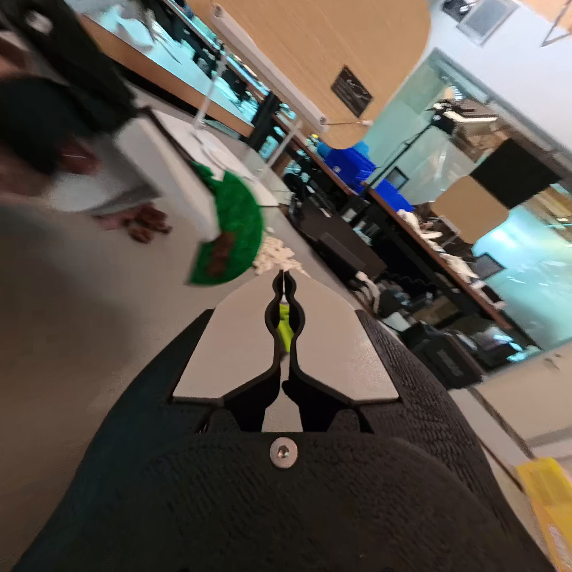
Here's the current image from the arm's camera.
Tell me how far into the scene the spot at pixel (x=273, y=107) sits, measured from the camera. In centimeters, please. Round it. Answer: Roughly 66 centimeters from the viewpoint.
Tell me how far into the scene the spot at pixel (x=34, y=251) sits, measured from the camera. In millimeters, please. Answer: Approximately 144 millimeters.
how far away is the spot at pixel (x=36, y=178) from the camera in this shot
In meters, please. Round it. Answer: About 0.11 meters.
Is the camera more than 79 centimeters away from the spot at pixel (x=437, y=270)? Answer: Yes
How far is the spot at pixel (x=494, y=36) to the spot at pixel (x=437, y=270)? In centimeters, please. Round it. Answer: About 316 centimeters, straight-line.
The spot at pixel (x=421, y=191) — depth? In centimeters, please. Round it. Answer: 336 centimeters from the camera.
